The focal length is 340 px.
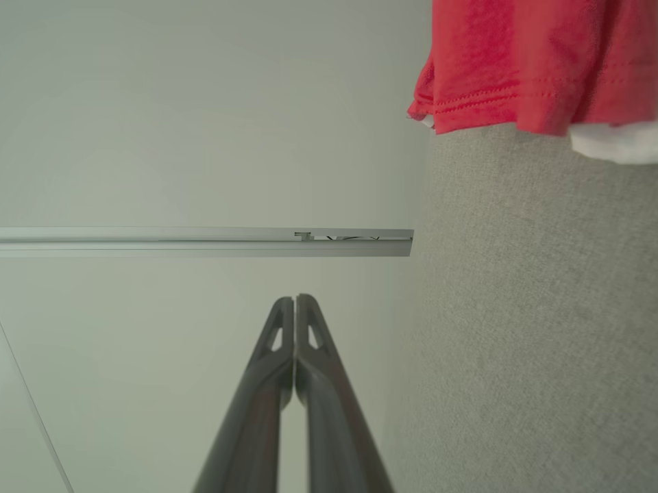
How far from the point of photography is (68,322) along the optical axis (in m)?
0.727

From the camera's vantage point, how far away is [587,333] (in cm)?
16.5

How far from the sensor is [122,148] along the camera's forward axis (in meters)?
0.639

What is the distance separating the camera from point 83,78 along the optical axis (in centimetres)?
59.4

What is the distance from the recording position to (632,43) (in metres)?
0.121

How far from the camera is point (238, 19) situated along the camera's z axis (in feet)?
1.946

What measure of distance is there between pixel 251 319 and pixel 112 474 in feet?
2.391

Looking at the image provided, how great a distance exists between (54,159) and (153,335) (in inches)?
17.22

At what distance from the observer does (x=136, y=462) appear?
0.894m

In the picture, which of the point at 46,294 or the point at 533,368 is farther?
the point at 46,294

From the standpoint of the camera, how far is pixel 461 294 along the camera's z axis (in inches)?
11.11

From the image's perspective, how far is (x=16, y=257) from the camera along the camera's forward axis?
2.094ft

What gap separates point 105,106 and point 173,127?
13.4 cm

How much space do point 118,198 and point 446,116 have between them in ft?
2.250

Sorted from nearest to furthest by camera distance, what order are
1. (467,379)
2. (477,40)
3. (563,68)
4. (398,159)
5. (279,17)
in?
(563,68) < (477,40) < (467,379) < (279,17) < (398,159)

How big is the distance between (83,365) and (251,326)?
0.459 m

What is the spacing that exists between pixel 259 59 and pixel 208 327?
57.7 centimetres

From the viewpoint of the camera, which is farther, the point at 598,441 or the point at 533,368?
the point at 533,368

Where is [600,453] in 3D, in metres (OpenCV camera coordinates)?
(0.120, 0.091, 0.150)

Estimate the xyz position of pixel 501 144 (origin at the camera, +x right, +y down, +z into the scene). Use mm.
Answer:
(116, -69, 247)

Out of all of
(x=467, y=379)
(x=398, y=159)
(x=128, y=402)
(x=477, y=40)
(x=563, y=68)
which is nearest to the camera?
(x=563, y=68)

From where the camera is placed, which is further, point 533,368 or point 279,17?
point 279,17

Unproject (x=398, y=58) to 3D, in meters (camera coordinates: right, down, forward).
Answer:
(0.120, -0.330, 0.635)
